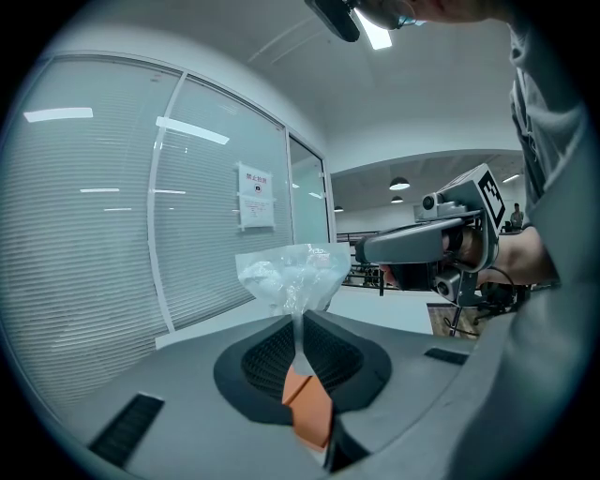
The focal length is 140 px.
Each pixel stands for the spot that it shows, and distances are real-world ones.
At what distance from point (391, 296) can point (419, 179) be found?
218.49 inches

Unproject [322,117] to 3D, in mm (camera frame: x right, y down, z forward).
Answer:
(433, -2257, 2122)

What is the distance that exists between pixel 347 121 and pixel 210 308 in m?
2.988

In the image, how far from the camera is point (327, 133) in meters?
2.125

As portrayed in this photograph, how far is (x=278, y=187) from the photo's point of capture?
123.5 cm

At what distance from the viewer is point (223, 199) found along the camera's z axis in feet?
2.684

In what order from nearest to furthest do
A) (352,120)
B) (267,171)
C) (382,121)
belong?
(267,171), (382,121), (352,120)

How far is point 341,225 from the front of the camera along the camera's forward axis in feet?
20.266

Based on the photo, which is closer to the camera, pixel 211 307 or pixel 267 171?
pixel 211 307

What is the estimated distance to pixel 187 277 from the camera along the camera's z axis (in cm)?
62.7

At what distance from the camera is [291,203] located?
135.3cm

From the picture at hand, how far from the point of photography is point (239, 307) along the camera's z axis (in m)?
0.806

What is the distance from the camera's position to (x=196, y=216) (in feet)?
2.239

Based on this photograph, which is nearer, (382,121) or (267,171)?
(267,171)

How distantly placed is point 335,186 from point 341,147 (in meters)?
3.047

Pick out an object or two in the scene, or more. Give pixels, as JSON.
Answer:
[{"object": "bag", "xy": [291, 275]}]

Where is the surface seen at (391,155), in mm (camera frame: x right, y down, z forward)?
(1307, -1204, 1632)

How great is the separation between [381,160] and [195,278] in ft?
8.067
